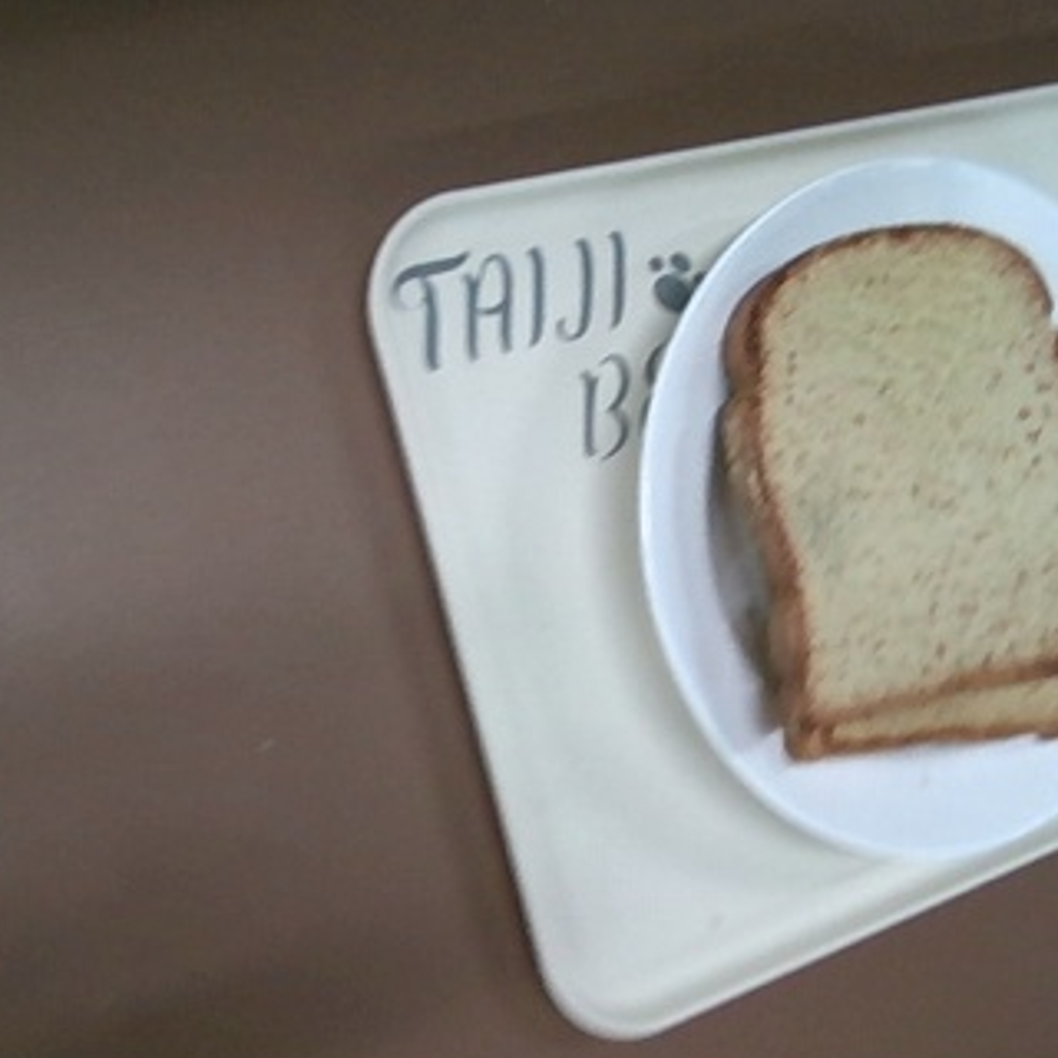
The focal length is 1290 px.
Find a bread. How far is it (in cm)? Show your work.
Position in the image: (907, 424)
Opposite edges: (871, 234), (978, 732)
Span in pixels = sqrt((978 - 871)^2 + (732 - 234)^2) = 509 px
Actual span ≈ 15.8 cm
Depth = focal length * actual span / span in pixels = 1290 * 15.8 / 509 = 40.0 cm
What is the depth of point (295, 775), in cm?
37.4
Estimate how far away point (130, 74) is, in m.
0.348
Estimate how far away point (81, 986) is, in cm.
35.5
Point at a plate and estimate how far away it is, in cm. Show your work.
Position in the image: (967, 798)
Opposite edges: (917, 160), (917, 857)
Span in pixels = 857 - 160 = 697 px
Actual span ≈ 23.6 cm
Depth = focal length * actual span / span in pixels = 1290 * 23.6 / 697 = 43.7 cm
